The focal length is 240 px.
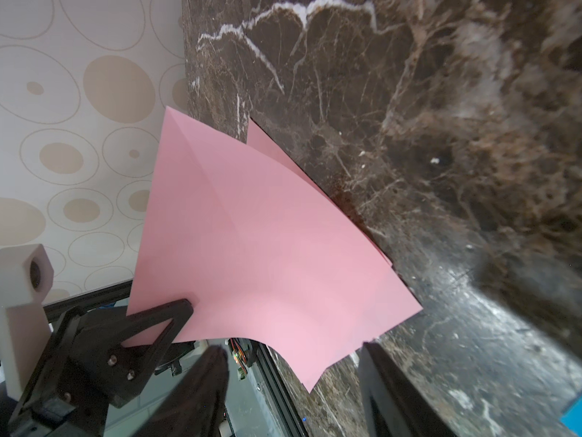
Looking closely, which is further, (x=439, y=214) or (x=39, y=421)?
(x=39, y=421)

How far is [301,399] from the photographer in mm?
266

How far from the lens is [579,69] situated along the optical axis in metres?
0.067

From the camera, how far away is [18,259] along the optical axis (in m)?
0.156

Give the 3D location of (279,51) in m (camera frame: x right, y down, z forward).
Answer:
(-0.009, -0.115, 0.180)

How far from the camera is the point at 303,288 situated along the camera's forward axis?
200 mm

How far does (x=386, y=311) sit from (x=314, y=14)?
0.168 meters

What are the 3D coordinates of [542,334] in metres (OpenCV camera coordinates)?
(0.088, 0.038, 0.085)

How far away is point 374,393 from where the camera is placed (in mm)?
75

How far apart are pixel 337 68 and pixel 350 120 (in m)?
0.028

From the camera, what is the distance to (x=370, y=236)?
0.463ft

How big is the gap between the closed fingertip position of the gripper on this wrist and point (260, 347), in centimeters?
27.8

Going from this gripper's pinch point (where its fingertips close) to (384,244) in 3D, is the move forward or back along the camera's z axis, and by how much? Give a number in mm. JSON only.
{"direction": "forward", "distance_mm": 39}

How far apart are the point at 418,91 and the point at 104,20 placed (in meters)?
0.488

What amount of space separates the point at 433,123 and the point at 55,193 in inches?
24.48

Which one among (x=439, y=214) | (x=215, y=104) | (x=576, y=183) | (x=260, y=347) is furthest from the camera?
(x=260, y=347)

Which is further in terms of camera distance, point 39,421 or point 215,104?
point 215,104

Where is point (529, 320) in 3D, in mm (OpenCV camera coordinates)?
(86, 34, 87)

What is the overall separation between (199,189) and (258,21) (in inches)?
5.40

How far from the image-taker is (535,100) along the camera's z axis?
0.249ft

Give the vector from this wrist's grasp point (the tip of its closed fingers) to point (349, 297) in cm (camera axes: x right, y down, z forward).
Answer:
(3.8, -0.2, 6.6)

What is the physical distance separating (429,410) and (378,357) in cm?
2.0

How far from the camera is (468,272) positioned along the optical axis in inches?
3.99

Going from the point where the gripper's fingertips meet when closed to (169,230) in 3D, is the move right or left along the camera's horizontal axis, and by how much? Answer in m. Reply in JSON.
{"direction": "left", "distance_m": 0.086}

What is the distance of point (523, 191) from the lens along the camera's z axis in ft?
0.270

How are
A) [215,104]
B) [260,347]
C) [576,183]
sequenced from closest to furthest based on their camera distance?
[576,183]
[215,104]
[260,347]
